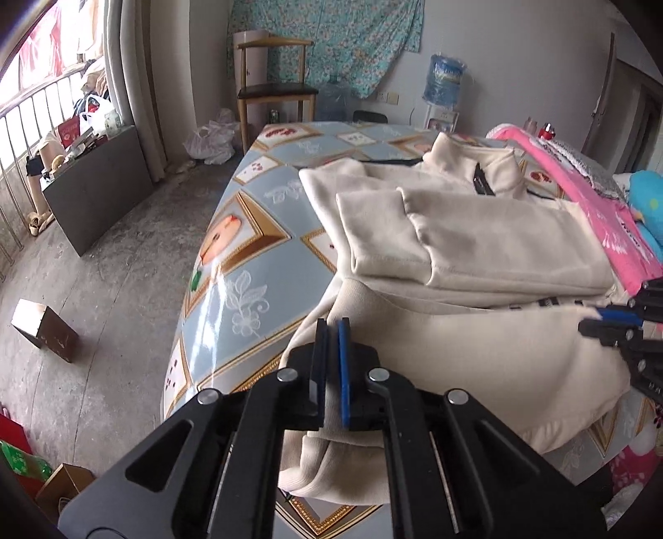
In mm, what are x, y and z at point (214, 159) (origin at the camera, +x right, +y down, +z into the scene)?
(-694, -619, 1298)

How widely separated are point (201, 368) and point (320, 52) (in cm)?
198.6

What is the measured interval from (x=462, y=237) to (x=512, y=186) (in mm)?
215

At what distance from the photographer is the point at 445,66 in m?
1.228

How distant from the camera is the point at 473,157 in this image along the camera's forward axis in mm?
386

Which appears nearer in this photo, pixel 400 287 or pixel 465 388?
pixel 465 388

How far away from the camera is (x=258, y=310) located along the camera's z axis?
0.186 metres

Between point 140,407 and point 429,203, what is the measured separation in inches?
32.36

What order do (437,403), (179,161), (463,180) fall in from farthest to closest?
(179,161), (463,180), (437,403)

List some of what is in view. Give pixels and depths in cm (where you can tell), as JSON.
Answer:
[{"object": "large zip-neck sweatshirt", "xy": [476, 231], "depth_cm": 26.1}, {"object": "water dispenser", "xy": [446, 83]}, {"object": "pink blanket", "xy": [609, 216]}, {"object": "hanging floral sheet", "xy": [331, 37]}, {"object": "tabletop", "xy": [232, 265], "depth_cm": 21.8}, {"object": "wooden chair", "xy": [273, 86], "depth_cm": 113.6}]

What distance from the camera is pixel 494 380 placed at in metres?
0.128

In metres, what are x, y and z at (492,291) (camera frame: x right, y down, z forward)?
(0.143, 0.025, 0.194)

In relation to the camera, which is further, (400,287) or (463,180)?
(463,180)

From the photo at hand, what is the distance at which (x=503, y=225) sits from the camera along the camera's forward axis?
0.271 m

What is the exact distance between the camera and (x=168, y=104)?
1070 millimetres

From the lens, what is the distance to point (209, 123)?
1.259m

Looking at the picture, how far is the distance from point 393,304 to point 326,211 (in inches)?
4.66

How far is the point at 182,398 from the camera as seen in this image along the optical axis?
14.4 centimetres
